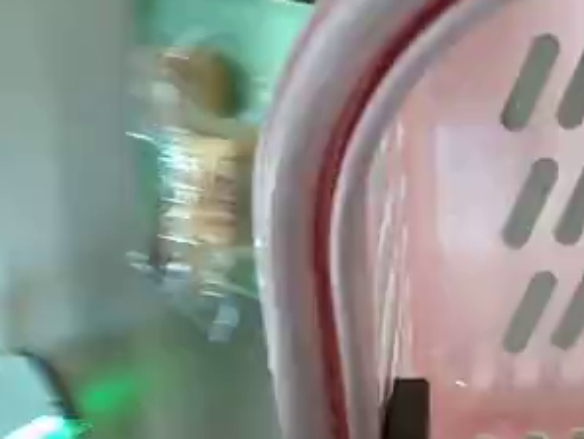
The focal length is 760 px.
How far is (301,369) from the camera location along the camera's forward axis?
102mm

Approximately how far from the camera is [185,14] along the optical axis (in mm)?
665

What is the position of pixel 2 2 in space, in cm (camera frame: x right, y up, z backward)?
(-31.3, 24.0, -88.0)

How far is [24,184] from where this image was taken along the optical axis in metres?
0.957

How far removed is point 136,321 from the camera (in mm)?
862

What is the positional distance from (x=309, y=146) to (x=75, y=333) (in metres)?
0.922

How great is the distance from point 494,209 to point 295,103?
14.5 centimetres

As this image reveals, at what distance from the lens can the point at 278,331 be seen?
0.101 metres

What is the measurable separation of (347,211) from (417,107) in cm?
11.5

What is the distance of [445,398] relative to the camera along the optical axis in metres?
0.239

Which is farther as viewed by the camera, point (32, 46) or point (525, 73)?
point (32, 46)

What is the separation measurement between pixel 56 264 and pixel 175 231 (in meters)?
0.257

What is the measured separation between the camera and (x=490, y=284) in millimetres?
230

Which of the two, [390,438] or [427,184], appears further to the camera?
[427,184]

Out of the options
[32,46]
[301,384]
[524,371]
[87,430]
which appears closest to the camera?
[301,384]

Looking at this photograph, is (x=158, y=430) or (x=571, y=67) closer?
(x=571, y=67)

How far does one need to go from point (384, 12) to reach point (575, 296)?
17.3 cm

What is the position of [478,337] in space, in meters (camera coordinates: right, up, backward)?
(0.059, -0.037, -0.239)

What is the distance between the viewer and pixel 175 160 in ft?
2.353

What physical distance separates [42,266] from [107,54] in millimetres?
324

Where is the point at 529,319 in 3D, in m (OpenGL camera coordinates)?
(0.075, -0.032, -0.235)

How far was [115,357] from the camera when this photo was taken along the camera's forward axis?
917mm

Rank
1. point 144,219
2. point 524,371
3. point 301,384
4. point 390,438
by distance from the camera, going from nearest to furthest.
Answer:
point 301,384, point 390,438, point 524,371, point 144,219
